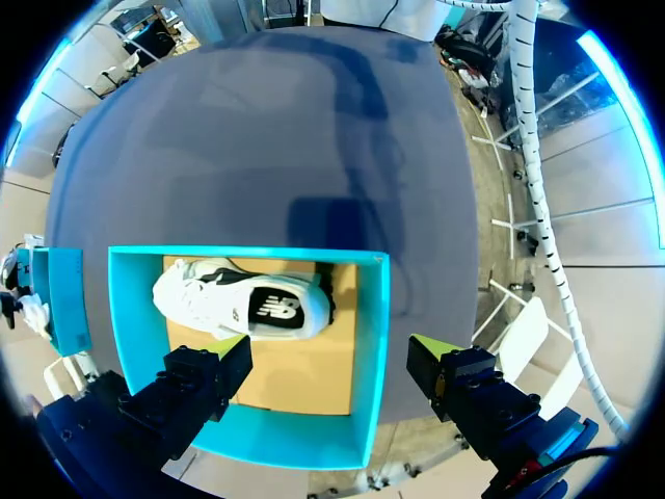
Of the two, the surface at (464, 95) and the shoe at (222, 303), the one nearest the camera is the shoe at (222, 303).
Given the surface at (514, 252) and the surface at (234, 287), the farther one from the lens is the surface at (514, 252).
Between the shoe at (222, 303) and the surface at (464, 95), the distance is 80.7 inches.
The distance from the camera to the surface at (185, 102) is 13.5 inches.
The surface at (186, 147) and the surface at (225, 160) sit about 4.6 inches from each other.
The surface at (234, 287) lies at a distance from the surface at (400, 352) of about 11.3 inches.
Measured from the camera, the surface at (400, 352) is 13.4 inches away.
